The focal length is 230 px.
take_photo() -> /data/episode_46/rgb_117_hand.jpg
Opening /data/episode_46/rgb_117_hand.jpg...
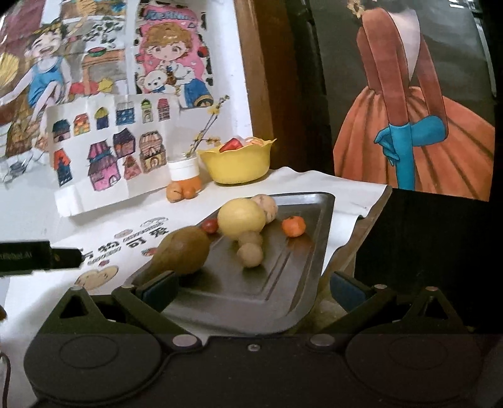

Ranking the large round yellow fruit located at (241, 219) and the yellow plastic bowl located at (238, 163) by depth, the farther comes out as the yellow plastic bowl.
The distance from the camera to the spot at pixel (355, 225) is 30.2cm.
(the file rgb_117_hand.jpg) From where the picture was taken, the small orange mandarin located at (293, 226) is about 28.0cm away.
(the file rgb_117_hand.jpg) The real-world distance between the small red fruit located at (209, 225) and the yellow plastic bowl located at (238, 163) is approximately 26.0cm.
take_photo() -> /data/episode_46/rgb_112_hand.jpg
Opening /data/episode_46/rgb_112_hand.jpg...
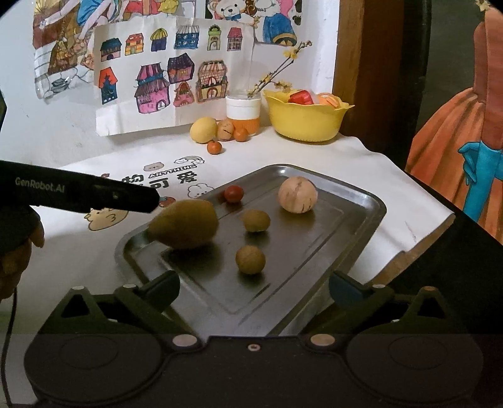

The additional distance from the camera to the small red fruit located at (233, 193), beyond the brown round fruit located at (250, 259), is 10.2cm.
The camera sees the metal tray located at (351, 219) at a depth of 27.7cm.
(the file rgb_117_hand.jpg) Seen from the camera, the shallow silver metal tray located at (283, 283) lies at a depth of 20.9cm.
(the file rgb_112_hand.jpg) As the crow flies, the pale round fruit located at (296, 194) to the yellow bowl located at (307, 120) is 25.8cm.
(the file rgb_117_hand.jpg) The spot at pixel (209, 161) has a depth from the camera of 57.1cm.
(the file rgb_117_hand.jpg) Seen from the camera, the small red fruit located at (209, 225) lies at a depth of 34.3cm.
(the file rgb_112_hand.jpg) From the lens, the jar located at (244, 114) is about 48.6cm away.
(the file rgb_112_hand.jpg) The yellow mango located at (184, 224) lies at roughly 20.5cm from the camera.
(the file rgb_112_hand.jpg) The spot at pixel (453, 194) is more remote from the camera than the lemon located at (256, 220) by 25.1cm.
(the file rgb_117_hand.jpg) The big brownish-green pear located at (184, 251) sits 23.0cm from the camera.
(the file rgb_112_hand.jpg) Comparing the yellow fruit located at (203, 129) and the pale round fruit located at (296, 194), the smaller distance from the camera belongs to the pale round fruit.
